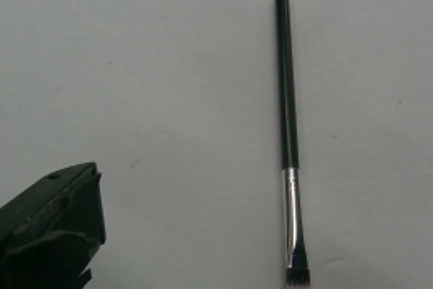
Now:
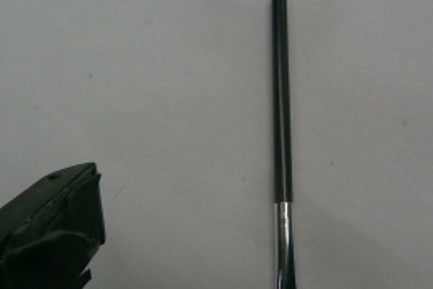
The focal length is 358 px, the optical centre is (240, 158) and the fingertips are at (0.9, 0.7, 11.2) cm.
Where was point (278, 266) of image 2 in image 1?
[286, 228]
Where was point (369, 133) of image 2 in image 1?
[369, 111]
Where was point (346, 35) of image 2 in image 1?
[345, 28]
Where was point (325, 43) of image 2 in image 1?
[325, 35]
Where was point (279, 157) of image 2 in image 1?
[285, 130]
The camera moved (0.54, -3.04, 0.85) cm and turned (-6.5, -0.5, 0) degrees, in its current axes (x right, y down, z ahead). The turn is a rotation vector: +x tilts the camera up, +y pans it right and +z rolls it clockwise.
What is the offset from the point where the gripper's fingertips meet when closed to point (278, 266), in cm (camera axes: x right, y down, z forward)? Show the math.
In image 1: (286, 228)
Lens distortion: small
Corrected for the turn = (286, 228) rotated by (6.5, 0.5, 0) degrees = (288, 187)
Shift in y = 187 − 266 = -79 px
Pixels from centre = 187 − 158 = 29 px
Depth = (focal length × move down − pixels from centre × move ahead) / shift = (358 × (-3.04) − 29 × 0.85) / (-79) = (-1088.32 − 24.65) / (-79) = -1112.97 / (-79) = 14.1 cm
Right of the camera = (x − centre x) × depth / focal length = (278 − 240) × 14.1 / 358 = 1.5 cm
Down from the camera = (y − centre y) × depth / focal length = (266 − 158) × 14.1 / 358 = 4.3 cm
Offset = (right, down, depth) − fingertips = (1.5, 4.3, 14.1) − (0.9, 0.7, 11.2) = (0.6, 3.6, 2.9) cm
Between the fingers? no
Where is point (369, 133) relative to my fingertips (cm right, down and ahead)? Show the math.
In image 1: (369, 111)
Lens distortion: small
Corrected for the turn = (369, 111) rotated by (6.5, 0.5, 0) degrees = (375, 69)
Shift in y = 69 − 133 = -64 px
Pixels from centre = 69 − 158 = -89 px
Depth = (focal length × move down − pixels from centre × move ahead) / shift = (358 × (-3.04) − (-89) × 0.85) / (-64) = (-1088.32 − (-75.65)) / (-64) = -1012.67 / (-64) = 15.8 cm
Right of the camera = (x − centre x) × depth / focal length = (369 − 240) × 15.8 / 358 = 5.7 cm
Down from the camera = (y − centre y) × depth / focal length = (133 − 158) × 15.8 / 358 = -1.1 cm
Offset = (right, down, depth) − fingertips = (5.7, -1.1, 15.8) − (0.9, 0.7, 11.2) = (4.8, -1.8, 4.6) cm
Between the fingers? no
